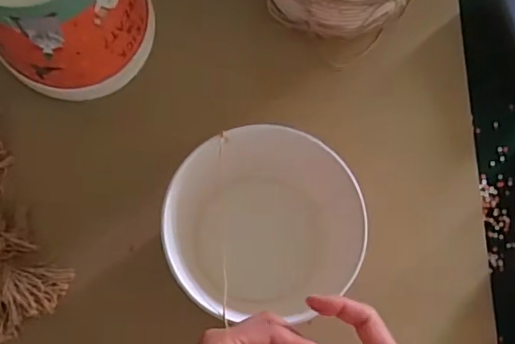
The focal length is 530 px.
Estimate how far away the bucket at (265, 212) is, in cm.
48.6
